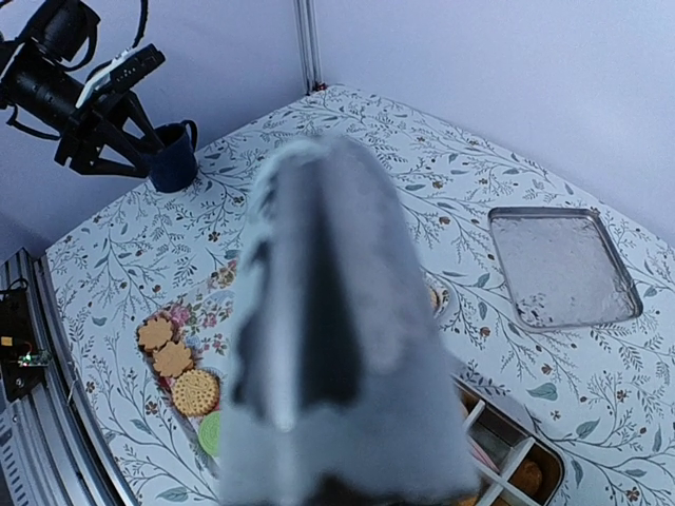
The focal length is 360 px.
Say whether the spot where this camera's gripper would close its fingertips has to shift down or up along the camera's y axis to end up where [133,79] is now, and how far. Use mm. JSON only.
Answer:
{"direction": "up", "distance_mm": 211}

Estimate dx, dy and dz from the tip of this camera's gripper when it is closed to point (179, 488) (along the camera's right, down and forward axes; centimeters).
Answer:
(-14.6, 16.4, 16.1)

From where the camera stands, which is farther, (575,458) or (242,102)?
(242,102)

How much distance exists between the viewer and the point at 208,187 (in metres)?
0.540

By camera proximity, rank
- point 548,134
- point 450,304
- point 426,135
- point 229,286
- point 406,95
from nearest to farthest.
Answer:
point 450,304 → point 229,286 → point 548,134 → point 426,135 → point 406,95

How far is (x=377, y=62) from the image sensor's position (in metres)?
0.662

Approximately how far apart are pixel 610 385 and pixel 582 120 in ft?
1.247

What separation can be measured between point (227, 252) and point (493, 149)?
458mm

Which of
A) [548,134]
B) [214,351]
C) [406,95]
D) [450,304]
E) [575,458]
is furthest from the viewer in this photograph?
[406,95]

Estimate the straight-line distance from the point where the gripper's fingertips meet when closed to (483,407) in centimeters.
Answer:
20.8

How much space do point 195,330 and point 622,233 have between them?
1.933 feet

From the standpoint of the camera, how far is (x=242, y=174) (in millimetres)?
554

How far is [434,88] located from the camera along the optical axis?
0.606 metres

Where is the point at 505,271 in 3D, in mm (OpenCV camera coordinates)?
(195, 24, 389)

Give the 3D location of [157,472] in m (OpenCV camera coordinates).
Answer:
(-0.170, 0.209, 0.263)

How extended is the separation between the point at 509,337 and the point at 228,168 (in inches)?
19.19

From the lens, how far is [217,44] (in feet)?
1.940

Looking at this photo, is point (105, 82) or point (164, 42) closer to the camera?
point (105, 82)

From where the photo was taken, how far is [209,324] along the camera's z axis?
0.369 m

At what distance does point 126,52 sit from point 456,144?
506 millimetres

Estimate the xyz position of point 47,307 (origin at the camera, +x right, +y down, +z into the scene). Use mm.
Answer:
(-430, 84, 406)

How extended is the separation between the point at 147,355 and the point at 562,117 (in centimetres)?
64.7

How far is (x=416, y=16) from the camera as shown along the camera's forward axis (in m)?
0.531

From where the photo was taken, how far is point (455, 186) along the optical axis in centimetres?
50.0

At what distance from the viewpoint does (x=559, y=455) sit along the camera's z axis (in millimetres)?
205

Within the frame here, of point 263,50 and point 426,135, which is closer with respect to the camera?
point 426,135

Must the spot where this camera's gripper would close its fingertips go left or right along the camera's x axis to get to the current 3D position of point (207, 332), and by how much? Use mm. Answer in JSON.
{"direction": "left", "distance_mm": 143}
